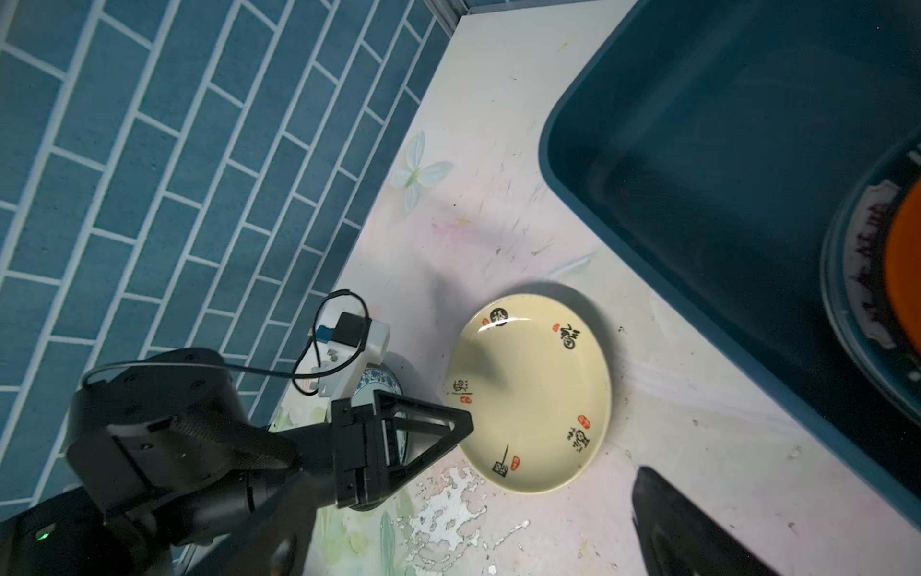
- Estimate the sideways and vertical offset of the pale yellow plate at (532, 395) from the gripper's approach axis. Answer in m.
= 0.06 to the right and 0.11 down
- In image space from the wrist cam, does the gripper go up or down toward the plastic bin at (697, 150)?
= up
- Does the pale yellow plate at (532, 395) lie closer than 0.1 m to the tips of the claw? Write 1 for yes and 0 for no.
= 0
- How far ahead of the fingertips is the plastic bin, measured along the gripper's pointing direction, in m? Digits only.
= 0.20
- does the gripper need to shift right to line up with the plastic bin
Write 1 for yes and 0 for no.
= 1
